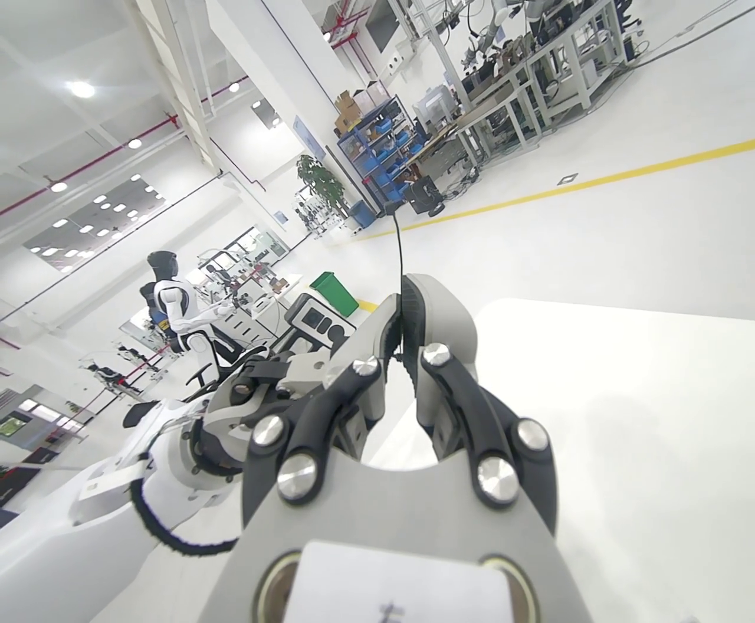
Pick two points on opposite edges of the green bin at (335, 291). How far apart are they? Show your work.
Actual size: about 49.0 cm
Opposite edges: (318, 276), (353, 311)
Size in pixels = sqrt((353 - 318)^2 + (311 - 276)^2) = 49 px
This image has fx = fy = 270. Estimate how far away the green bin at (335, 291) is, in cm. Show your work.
Depth = focal length * actual size / size in pixels = 270 * 49.0 / 49 = 270.0 cm
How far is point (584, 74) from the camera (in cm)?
280.1
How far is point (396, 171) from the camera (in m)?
4.56
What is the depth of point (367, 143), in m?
4.41
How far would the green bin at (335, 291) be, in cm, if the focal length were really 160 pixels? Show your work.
Depth = focal length * actual size / size in pixels = 160 * 49.0 / 49 = 160.0 cm
